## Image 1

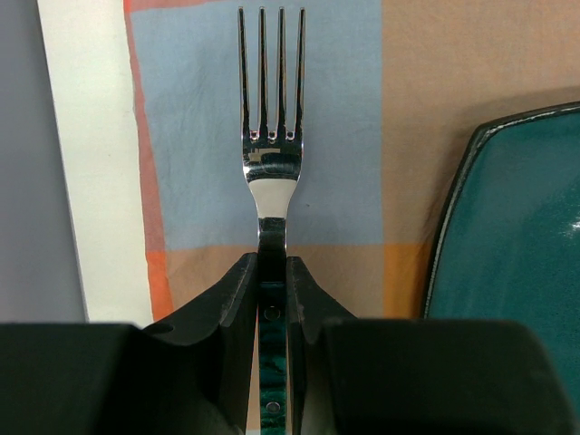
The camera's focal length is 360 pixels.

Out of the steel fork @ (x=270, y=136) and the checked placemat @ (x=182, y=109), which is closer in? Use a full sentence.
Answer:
Between the steel fork @ (x=270, y=136) and the checked placemat @ (x=182, y=109), the lens is nearest to the steel fork.
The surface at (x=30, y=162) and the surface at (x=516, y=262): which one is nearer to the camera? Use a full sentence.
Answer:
Between the surface at (x=516, y=262) and the surface at (x=30, y=162), the nearer to the camera turns out to be the surface at (x=516, y=262).
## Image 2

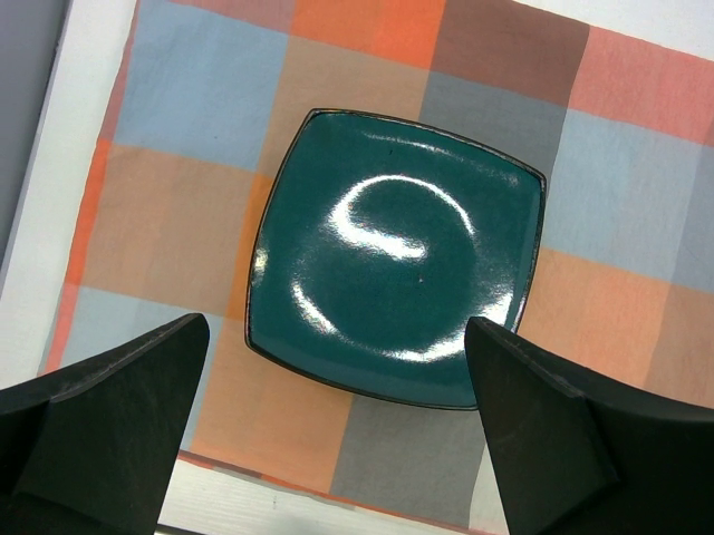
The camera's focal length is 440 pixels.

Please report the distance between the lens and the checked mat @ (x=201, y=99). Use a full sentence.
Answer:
The checked mat @ (x=201, y=99) lies at roughly 0.305 m from the camera.
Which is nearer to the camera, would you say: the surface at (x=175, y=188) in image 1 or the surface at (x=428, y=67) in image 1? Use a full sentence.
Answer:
Between the surface at (x=175, y=188) in image 1 and the surface at (x=428, y=67) in image 1, the one closer to the camera is the surface at (x=428, y=67) in image 1.
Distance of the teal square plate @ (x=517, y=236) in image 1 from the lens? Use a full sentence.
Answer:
The range from the camera to the teal square plate @ (x=517, y=236) in image 1 is 0.133 m.
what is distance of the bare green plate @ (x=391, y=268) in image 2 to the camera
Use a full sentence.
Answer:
The bare green plate @ (x=391, y=268) in image 2 lies at roughly 0.291 m from the camera.
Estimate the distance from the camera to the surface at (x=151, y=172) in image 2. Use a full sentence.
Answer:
The estimated depth of the surface at (x=151, y=172) in image 2 from the camera is 0.304 m.
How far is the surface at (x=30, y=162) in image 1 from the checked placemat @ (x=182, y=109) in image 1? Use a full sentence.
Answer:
From the surface at (x=30, y=162) in image 1 to the checked placemat @ (x=182, y=109) in image 1 it is 0.116 m.
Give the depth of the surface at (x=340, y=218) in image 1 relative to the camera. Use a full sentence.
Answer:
The surface at (x=340, y=218) in image 1 sits 0.158 m from the camera.
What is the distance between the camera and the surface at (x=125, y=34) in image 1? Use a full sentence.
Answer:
The camera depth at the surface at (x=125, y=34) in image 1 is 0.163 m.
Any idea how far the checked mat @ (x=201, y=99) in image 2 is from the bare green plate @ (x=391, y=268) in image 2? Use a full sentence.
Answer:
From the checked mat @ (x=201, y=99) in image 2 to the bare green plate @ (x=391, y=268) in image 2 it is 0.178 m.
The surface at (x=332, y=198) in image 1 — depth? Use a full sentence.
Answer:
The surface at (x=332, y=198) in image 1 is at a depth of 0.156 m.
